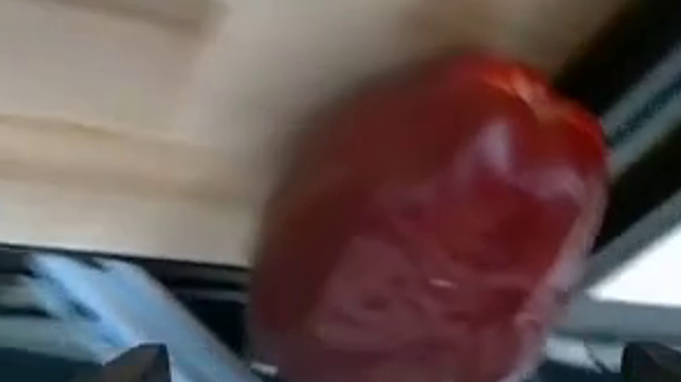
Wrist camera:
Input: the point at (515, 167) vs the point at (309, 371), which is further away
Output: The point at (309, 371)
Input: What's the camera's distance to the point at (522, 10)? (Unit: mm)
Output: About 180mm
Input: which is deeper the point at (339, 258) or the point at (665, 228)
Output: The point at (665, 228)
